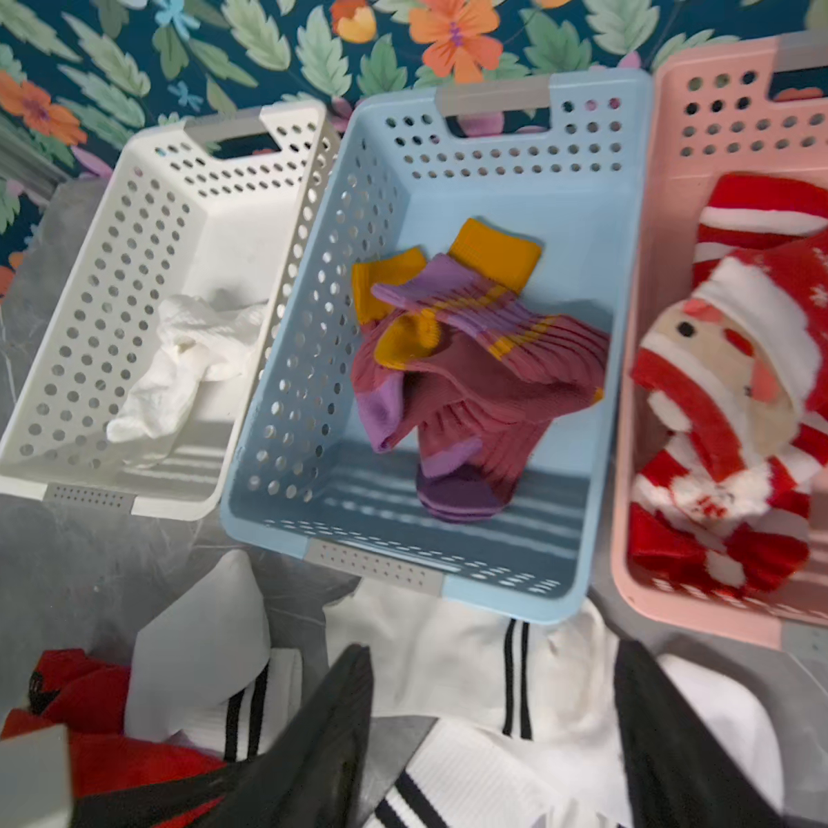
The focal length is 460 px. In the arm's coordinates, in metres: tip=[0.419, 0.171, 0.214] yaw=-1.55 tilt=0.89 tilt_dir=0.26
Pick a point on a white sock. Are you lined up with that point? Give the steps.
White sock: pixel (235, 731)
Where the gripper would land, going straight down: (574, 630)
Gap right in the image ≈ -0.223 m
Gap up in the image ≈ -0.061 m
Image right, in the arm's axes = (cos(yaw), sin(yaw)) = (cos(-1.55), sin(-1.55)) = (0.021, -1.000)
Image up, in the arm's axes = (-sin(yaw), cos(yaw)) = (1.000, 0.021)
Move = gap right × image right + gap up × image up = -0.223 × (0.021, -1.000) + (-0.061) × (1.000, 0.021) = (-0.066, 0.222) m
New position = tip + move = (0.419, 0.171) + (-0.066, 0.222) = (0.353, 0.393) m
Length of the move = √((-0.066)² + 0.222²) = 0.232 m
Lined up (within 0.02 m)? 0.232 ≥ 0.02, so no
